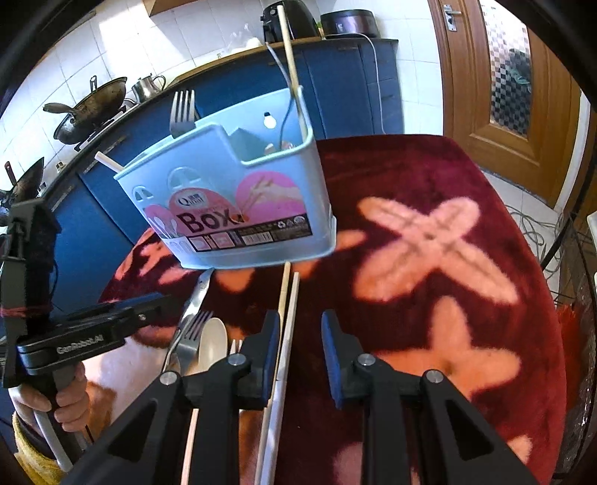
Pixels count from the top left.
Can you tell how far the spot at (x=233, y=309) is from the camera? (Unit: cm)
around 18.9 cm
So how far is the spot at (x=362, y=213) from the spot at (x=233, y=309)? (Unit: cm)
around 15.8 cm
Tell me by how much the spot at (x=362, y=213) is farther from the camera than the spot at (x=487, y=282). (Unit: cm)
around 9.3 cm
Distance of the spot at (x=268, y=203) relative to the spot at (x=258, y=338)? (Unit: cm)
around 10.6 cm
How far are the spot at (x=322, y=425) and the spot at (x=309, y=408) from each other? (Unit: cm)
around 1.4 cm
